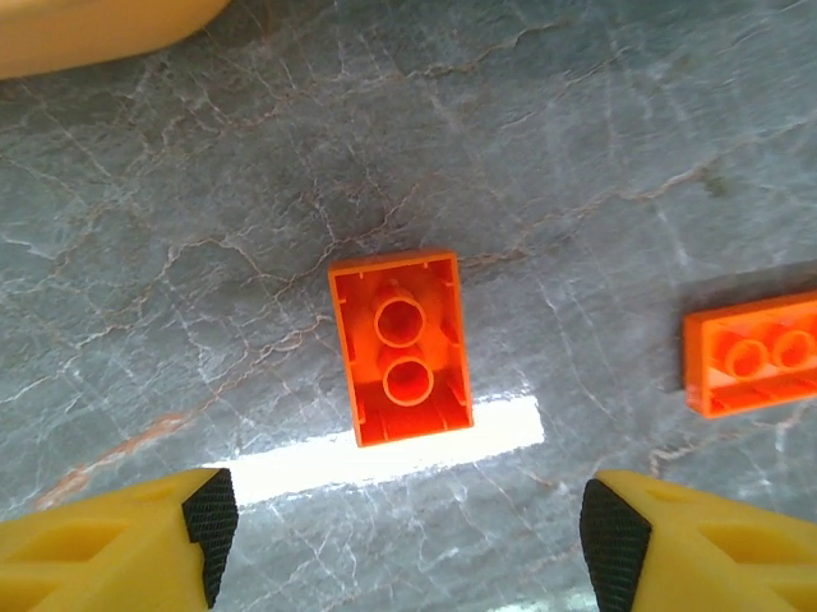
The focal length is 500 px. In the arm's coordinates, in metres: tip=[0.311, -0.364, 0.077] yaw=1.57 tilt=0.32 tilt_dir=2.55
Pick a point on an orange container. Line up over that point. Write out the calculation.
Orange container: pixel (46, 35)
Spot straight below the gripper: (382, 409)
Error right in the image ≈ -0.059 m
Error up in the image ≈ 0.083 m
Image right, in the arm's axes = (cos(yaw), sin(yaw)) = (cos(1.57), sin(1.57)) = (0.001, 1.000)
Image up, in the arm's axes = (-sin(yaw), cos(yaw)) = (-1.000, 0.001)
Move = error right * image right + error up * image up = -0.059 * (0.001, 1.000) + 0.083 * (-1.000, 0.001) = (-0.083, -0.059) m
Goal = tip + move = (0.311, -0.364) + (-0.083, -0.059) = (0.228, -0.423) m
Length of the move = sqrt((-0.083)^2 + (-0.059)^2) = 0.102 m
Lined up before moving (within 0.02 m)? 0.102 >= 0.02, so no
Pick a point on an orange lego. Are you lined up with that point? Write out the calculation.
Orange lego: pixel (398, 309)
Spot straight below the gripper: (382, 409)
Error right in the image ≈ 0.005 m
Error up in the image ≈ 0.027 m
Image right, in the arm's axes = (cos(yaw), sin(yaw)) = (cos(1.57), sin(1.57)) = (0.001, 1.000)
Image up, in the arm's axes = (-sin(yaw), cos(yaw)) = (-1.000, 0.001)
Move = error right * image right + error up * image up = 0.005 * (0.001, 1.000) + 0.027 * (-1.000, 0.001) = (-0.027, 0.005) m
Goal = tip + move = (0.311, -0.364) + (-0.027, 0.005) = (0.284, -0.359) m
Length of the move = sqrt((-0.027)^2 + 0.005^2) = 0.027 m
Lined up (within 0.02 m)? 0.027 >= 0.02, so no
